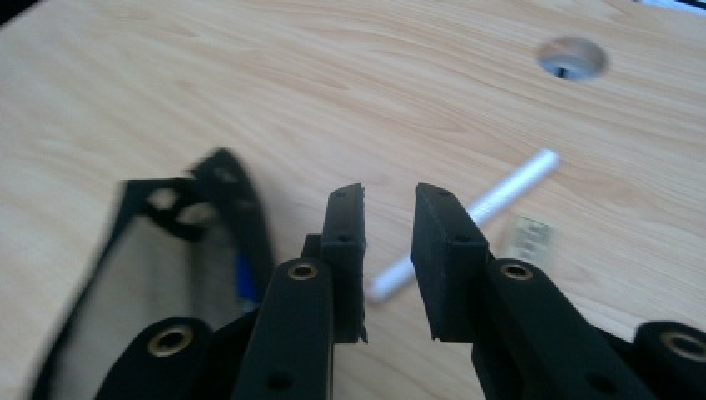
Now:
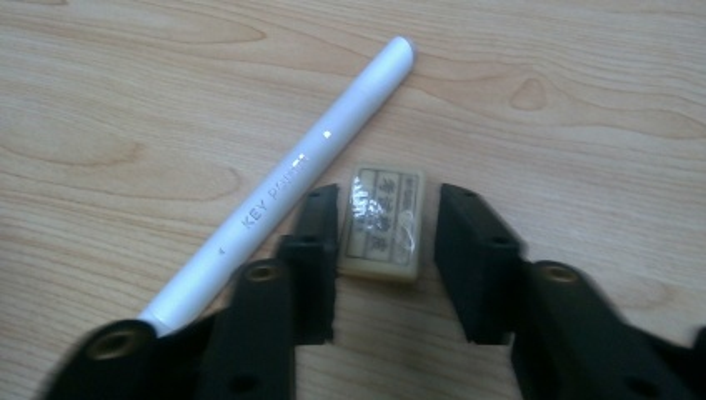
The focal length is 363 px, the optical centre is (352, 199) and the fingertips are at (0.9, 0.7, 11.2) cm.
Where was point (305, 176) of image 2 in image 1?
[487, 215]
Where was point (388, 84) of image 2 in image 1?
[540, 175]
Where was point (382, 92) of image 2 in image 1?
[535, 179]
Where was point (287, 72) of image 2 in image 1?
[475, 154]
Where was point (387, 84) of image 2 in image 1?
[539, 175]
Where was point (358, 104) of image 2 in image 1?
[521, 183]
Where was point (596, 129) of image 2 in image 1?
[665, 226]
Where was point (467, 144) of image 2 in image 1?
[580, 217]
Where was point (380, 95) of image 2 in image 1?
[534, 180]
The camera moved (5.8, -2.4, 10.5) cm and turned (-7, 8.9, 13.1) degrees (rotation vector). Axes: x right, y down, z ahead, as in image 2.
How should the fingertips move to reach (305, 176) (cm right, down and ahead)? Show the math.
In image 1: (487, 215)
Lens distortion: small
With the camera's turn undone = (487, 215) rotated by (7, -8.9, -13.1) degrees = (422, 147)
Parallax in x = 422 - 305 = 117 px
Pixels from centre = 422 - 352 = 70 px
Depth = (focal length × move right - pixels from centre × move ahead) / parallax = (363 × 5.8 - 70 × 10.5) / 117 = (2105.4 - 735) / 117 = 1370.4 / 117 = 11.7 cm
Right of the camera = (x - centre x) × depth / focal length = (305 - 352) × 11.7 / 363 = -1.5 cm
Down from the camera = (y - centre y) × depth / focal length = (176 - 199) × 11.7 / 363 = -0.7 cm
Offset = (right, down, depth) - fingertips = (-1.5, -0.7, 11.7) - (0.9, 0.7, 11.2) = (-2.4, -1.4, 0.5) cm
If I closed now, would that point be between the fingertips? maybe
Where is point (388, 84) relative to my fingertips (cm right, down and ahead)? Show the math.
In image 1: (540, 175)
Lens distortion: small
With the camera's turn undone = (540, 175) rotated by (7, -8.9, -13.1) degrees = (462, 99)
Parallax in x = 462 - 388 = 74 px
Pixels from centre = 462 - 352 = 110 px
Depth = (focal length × move right - pixels from centre × move ahead) / parallax = (363 × 5.8 - 110 × 10.5) / 74 = (2105.4 - 1155) / 74 = 950.4 / 74 = 12.8 cm
Right of the camera = (x - centre x) × depth / focal length = (388 - 352) × 12.8 / 363 = 1.3 cm
Down from the camera = (y - centre y) × depth / focal length = (84 - 199) × 12.8 / 363 = -4.1 cm
Offset = (right, down, depth) - fingertips = (1.3, -4.1, 12.8) - (0.9, 0.7, 11.2) = (0.4, -4.8, 1.6) cm
If I closed now, would that point be between the fingertips? no
